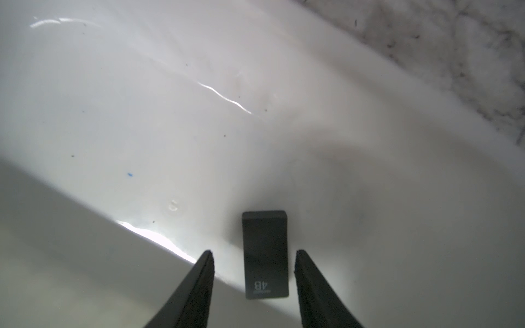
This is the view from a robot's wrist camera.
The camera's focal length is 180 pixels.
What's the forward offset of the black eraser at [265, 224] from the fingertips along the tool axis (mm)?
around 11 mm

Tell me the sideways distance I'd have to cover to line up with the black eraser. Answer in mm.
right by 4 mm

